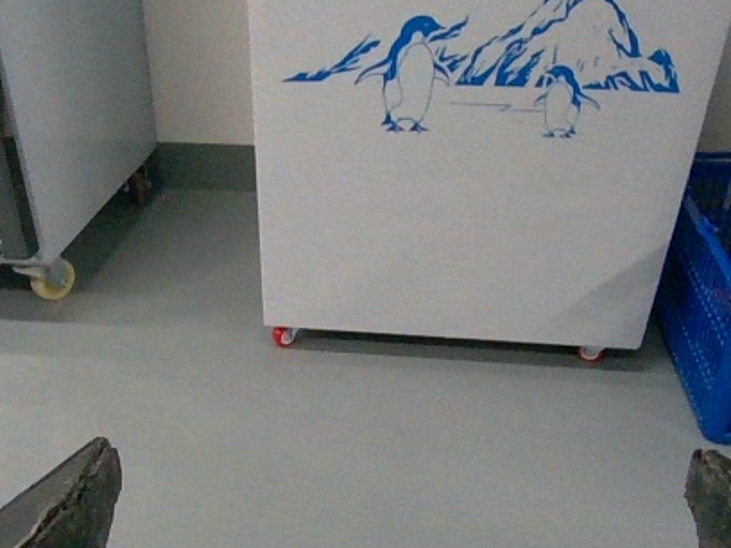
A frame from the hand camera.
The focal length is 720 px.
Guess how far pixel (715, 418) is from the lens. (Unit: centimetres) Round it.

Looks like 81 centimetres.

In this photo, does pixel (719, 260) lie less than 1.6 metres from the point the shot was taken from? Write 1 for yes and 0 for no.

1

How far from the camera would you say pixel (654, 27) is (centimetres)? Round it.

That's 75 centimetres.

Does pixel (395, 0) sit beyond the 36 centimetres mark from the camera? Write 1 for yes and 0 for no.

1

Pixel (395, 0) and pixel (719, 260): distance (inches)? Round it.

It's about 17 inches.

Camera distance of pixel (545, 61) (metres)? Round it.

Depth: 0.77 metres.

